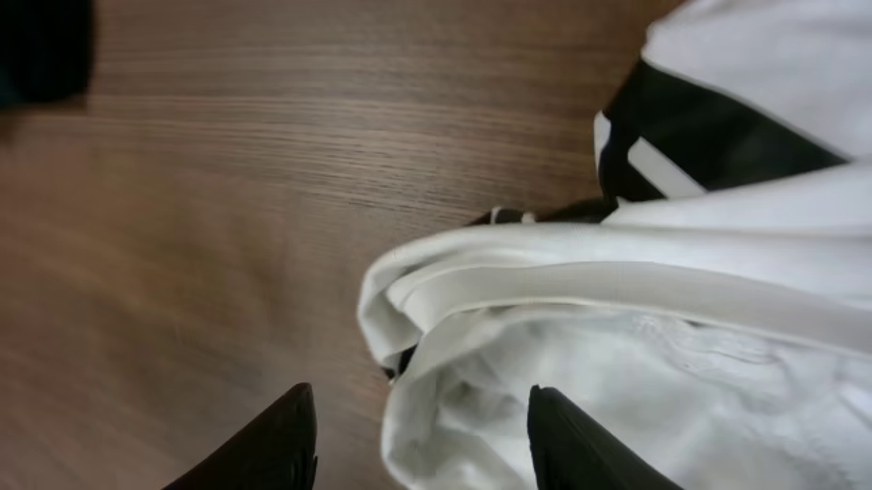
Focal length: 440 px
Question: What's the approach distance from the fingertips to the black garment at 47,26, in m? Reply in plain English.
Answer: The axial distance from the jaws to the black garment at 47,26 is 0.221 meters.

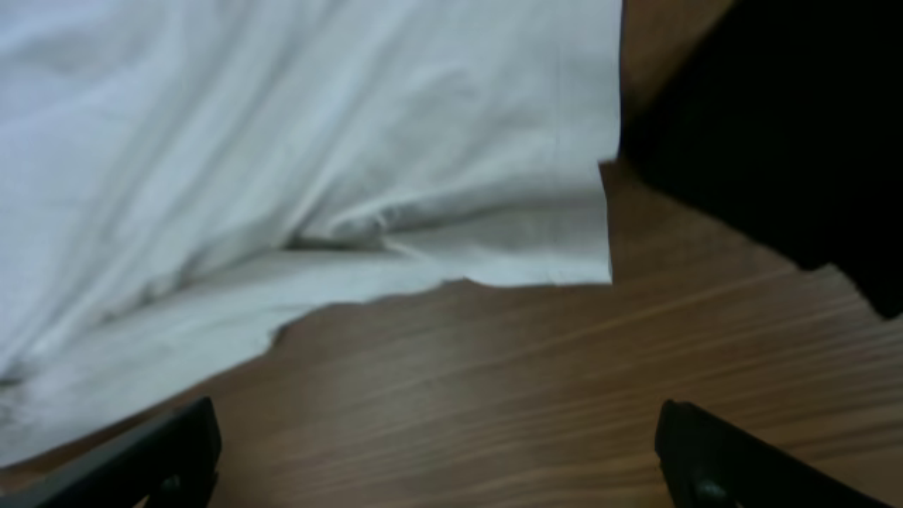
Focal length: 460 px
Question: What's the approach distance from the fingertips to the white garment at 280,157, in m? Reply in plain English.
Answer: The axial distance from the jaws to the white garment at 280,157 is 0.169 meters.

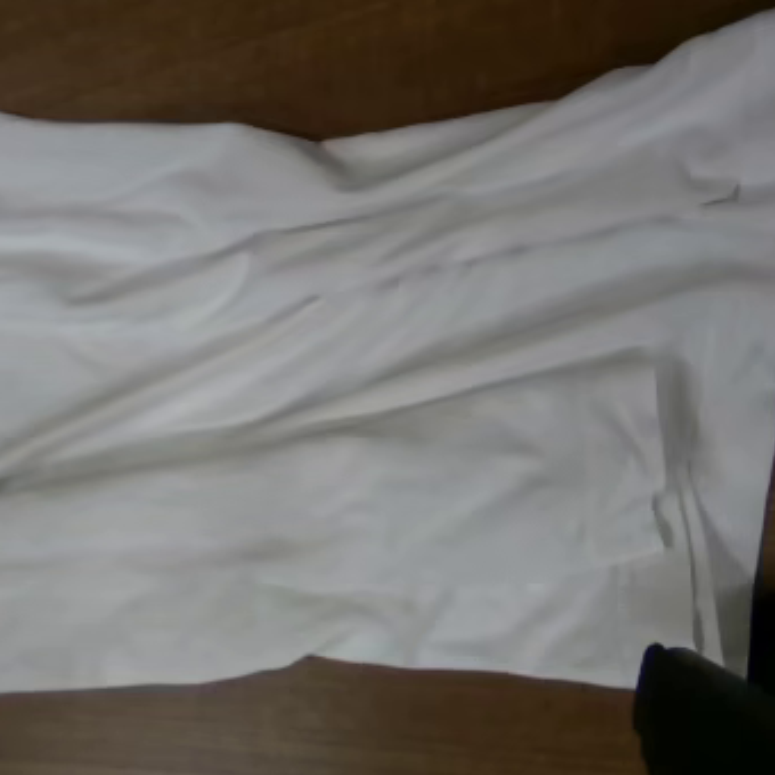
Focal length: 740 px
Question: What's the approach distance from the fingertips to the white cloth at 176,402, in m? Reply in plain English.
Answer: The axial distance from the jaws to the white cloth at 176,402 is 0.216 meters.

